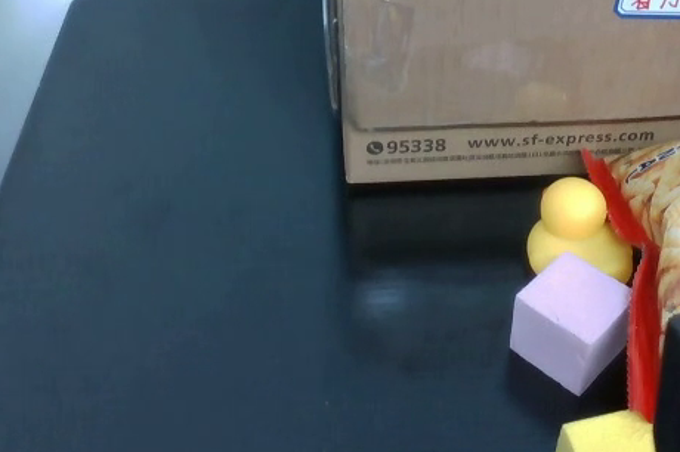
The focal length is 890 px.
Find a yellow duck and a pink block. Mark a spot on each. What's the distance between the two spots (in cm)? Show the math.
Yellow duck: pixel (572, 228), depth ≈ 40.8 cm
Pink block: pixel (569, 316), depth ≈ 36.4 cm
Offset across the image ≈ 3.4 cm
Depth offset = 40.8 − 36.4 = 4.4 cm
Distance = √(offset across the image² + depth offset²) = √(3.4² + 4.4²) = 5.6 cm
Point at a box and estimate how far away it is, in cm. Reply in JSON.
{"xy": [491, 50], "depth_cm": 41.1}
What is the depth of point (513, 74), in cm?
42.1
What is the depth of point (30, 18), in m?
0.667
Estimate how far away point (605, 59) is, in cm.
41.9
